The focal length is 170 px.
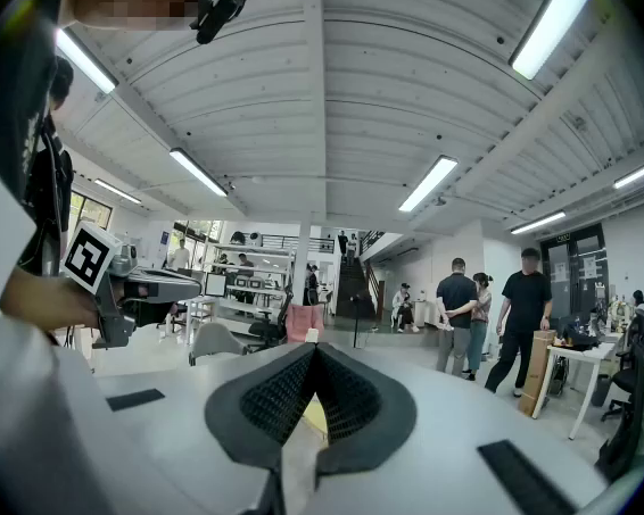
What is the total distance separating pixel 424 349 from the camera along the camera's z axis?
10.540 ft

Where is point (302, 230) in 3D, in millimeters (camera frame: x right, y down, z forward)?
(-457, -632, 3941)

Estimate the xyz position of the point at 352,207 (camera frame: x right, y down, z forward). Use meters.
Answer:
(0.642, -1.061, 3.576)

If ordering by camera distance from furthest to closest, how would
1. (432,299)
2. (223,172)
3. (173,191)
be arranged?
1. (432,299)
2. (173,191)
3. (223,172)

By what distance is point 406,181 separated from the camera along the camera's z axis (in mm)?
2431

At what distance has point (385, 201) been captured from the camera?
3.15 meters

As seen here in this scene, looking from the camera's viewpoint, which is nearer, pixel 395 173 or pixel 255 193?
pixel 395 173

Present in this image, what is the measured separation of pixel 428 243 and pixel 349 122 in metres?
4.45

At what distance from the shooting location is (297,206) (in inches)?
150.09

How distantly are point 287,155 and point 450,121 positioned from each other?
6.501 ft

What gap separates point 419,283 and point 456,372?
11.951 ft

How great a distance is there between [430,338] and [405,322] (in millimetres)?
708

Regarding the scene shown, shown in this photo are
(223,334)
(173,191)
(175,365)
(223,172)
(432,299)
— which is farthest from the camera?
(432,299)

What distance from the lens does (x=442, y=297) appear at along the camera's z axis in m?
2.01

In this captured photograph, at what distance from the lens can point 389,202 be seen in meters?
3.16

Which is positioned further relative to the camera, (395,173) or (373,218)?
(373,218)

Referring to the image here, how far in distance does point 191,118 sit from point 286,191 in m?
1.99

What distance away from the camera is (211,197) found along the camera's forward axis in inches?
136.73

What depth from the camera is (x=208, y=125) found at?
1.55 m

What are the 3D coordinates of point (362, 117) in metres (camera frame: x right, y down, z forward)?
(0.422, -1.428, 1.475)

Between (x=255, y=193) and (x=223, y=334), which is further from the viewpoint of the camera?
(x=255, y=193)

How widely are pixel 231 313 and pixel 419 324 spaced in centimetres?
497.1

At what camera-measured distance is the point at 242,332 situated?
3.29m
